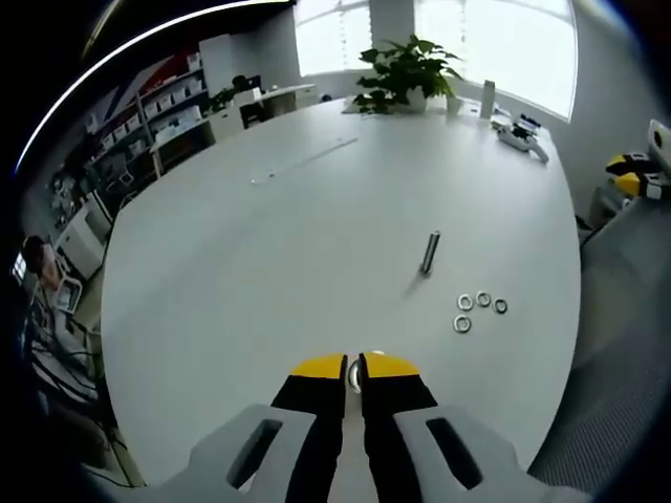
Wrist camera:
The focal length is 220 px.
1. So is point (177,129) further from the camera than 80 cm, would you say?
yep
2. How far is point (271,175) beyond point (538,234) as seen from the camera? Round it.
16 cm
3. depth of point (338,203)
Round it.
34 cm
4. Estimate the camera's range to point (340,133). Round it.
58 cm
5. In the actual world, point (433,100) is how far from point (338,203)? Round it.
90 cm
